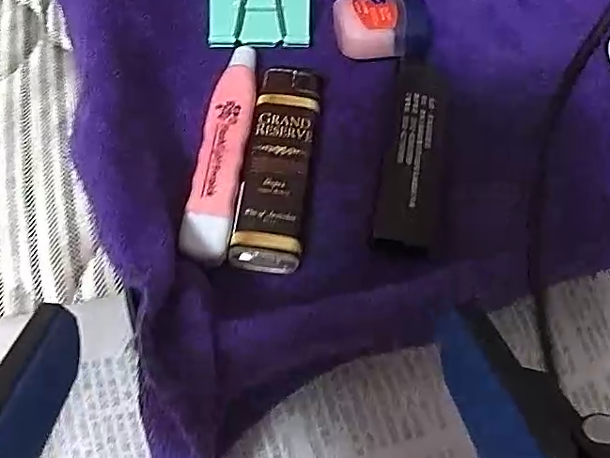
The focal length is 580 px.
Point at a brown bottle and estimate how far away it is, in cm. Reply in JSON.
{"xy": [282, 181], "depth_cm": 19.1}
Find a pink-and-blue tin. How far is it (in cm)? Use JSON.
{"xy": [379, 21], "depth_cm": 21.7}
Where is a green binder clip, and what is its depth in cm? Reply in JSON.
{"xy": [261, 11], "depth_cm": 23.0}
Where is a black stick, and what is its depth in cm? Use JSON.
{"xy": [412, 166], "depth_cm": 19.2}
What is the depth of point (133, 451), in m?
0.155
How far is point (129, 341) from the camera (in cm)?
17.3
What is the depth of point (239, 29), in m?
0.231
